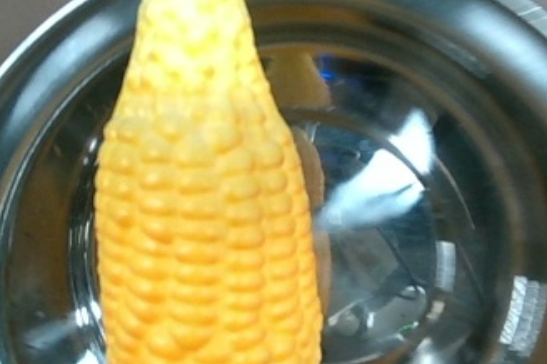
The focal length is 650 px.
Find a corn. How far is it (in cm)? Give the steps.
Position in the image: (205, 261)
Edge pixels: (99, 254), (310, 232)
Size in pixels = √((310 − 99)² + (254 − 232)²) = 212 px
True size ≈ 4.1 cm
Distance = focal length × true size / size in pixels = 650 × 4.1 / 212 = 12.6 cm
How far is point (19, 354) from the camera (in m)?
0.210
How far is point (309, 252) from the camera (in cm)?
13.0
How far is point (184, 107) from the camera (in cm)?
11.8
